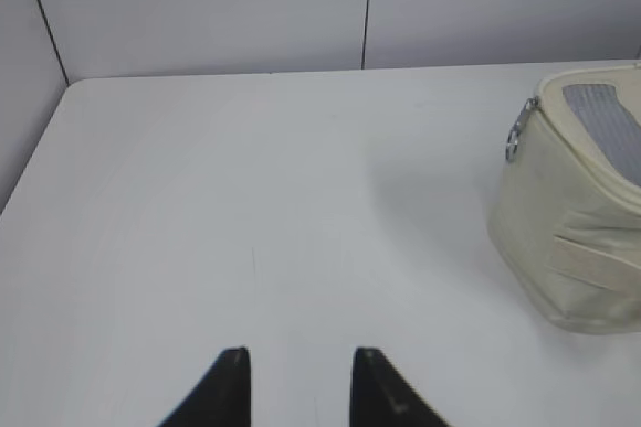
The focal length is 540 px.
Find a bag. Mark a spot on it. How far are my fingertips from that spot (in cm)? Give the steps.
Where the fingertips would meet: pixel (299, 398), depth: about 12.0 cm
Bag: pixel (575, 212), depth: about 34.7 cm
Ahead = object depth - fingertip depth = 34.7 - 12.0 = 22.7 cm
Right of the fingertips: about 17.9 cm
Down from the fingertips: about -5.2 cm
Total distance = sqrt(ahead^2 + right^2 + down^2) = sqrt(22.7^2 + 17.9^2 + (-5.2)^2) = 29.4 cm
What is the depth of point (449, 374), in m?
0.397
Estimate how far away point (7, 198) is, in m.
0.584
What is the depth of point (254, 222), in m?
0.518
